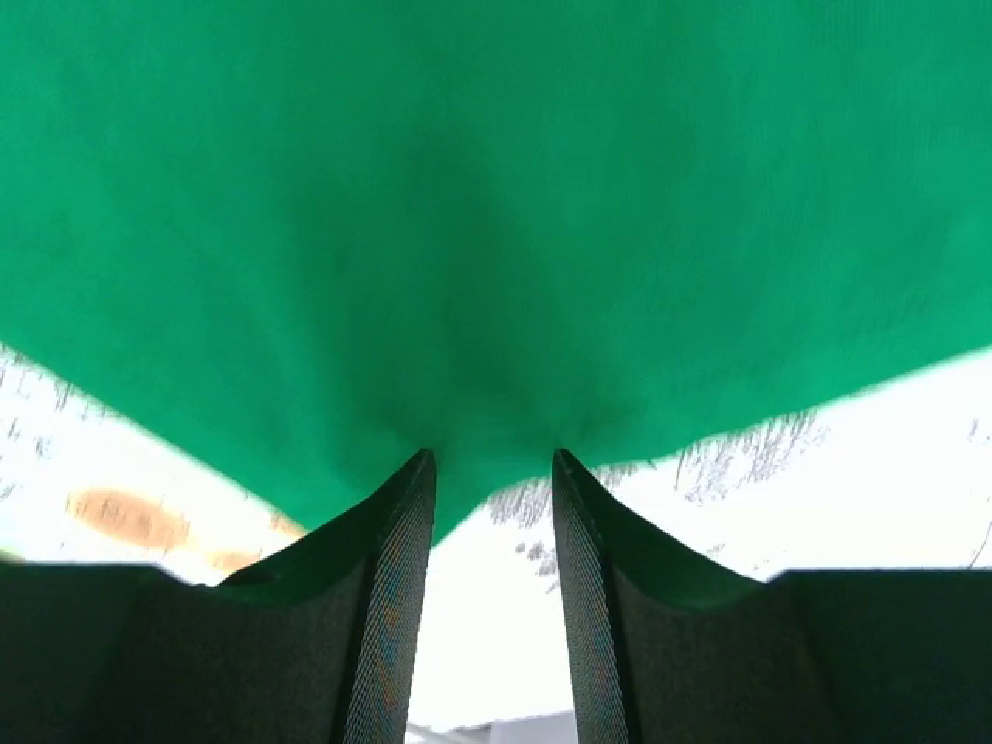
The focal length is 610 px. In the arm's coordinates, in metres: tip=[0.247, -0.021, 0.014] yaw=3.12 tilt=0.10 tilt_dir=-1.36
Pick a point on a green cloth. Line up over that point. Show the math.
Green cloth: pixel (332, 239)
Going straight down, the gripper lands at: (491, 434)
Gap right in the image: about -0.030 m
Gap up in the image: about 0.056 m
Image right, in the arm's axes = (cos(yaw), sin(yaw)) = (cos(3.12), sin(3.12)) = (-1.000, 0.022)
Image up, in the arm's axes = (-sin(yaw), cos(yaw)) = (-0.022, -1.000)
Move = gap right * image right + gap up * image up = -0.030 * (-1.000, 0.022) + 0.056 * (-0.022, -1.000) = (0.029, -0.057) m
Goal = tip + move = (0.247, -0.021) + (0.029, -0.057) = (0.276, -0.078) m
Length of the move = sqrt(0.029^2 + (-0.057)^2) = 0.064 m
Lined up already (within 0.02 m)? 0.064 >= 0.02, so no
